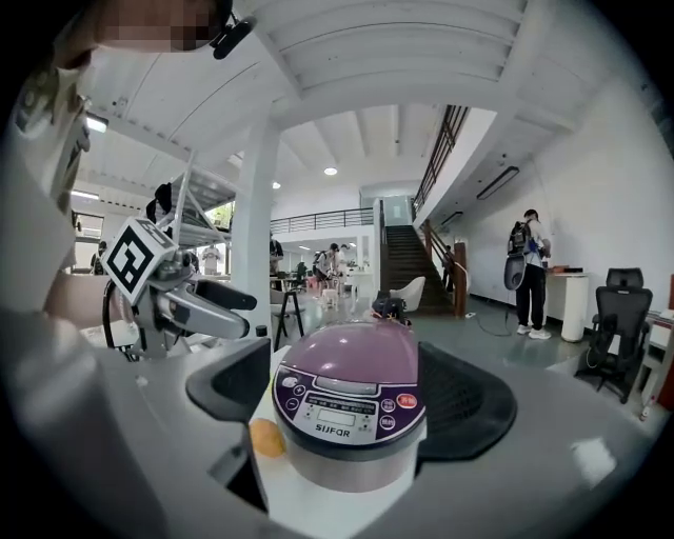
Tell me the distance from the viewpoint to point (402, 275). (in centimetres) It's roughly 360.8 centimetres from the lens.
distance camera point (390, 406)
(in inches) 5.3 inches, roughly.
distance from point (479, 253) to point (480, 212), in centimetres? Straight line: 97.3 centimetres.
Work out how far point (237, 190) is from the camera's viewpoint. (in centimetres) It's about 114.4 centimetres away.
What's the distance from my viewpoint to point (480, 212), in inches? 109.3 inches.
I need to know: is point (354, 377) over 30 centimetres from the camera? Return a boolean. False
